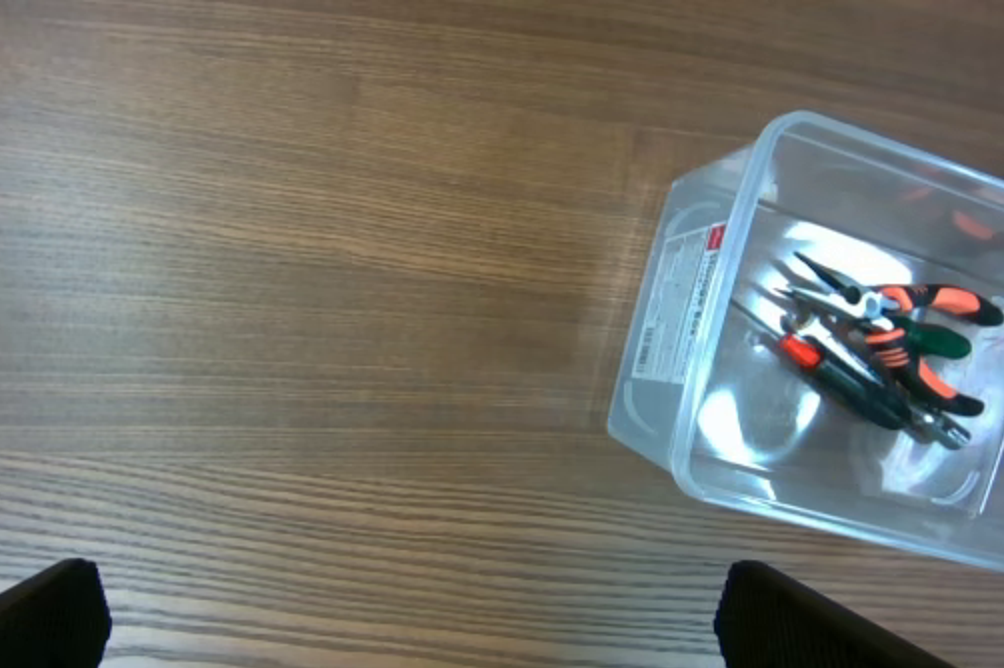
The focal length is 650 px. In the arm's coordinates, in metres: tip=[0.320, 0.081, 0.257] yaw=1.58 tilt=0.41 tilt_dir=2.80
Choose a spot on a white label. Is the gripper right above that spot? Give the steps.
White label: at (669, 301)
Spot straight below the gripper: (342, 388)
Error right in the picture: about 0.169 m
Error up in the picture: about 0.051 m
Picture right, in the arm's axes = (cos(yaw), sin(yaw)) = (cos(1.58), sin(1.58)) = (-0.009, 1.000)
Picture up, in the arm's axes = (-sin(yaw), cos(yaw)) = (-1.000, -0.009)
Move = error right * picture right + error up * picture up = 0.169 * (-0.009, 1.000) + 0.051 * (-1.000, -0.009) = (-0.053, 0.169) m
Goal = tip + move = (0.320, 0.081) + (-0.053, 0.169) = (0.267, 0.250) m
Length of the move = sqrt((-0.053)^2 + 0.169^2) = 0.177 m
Lined up (within 0.02 m)? 0.177 >= 0.02, so no
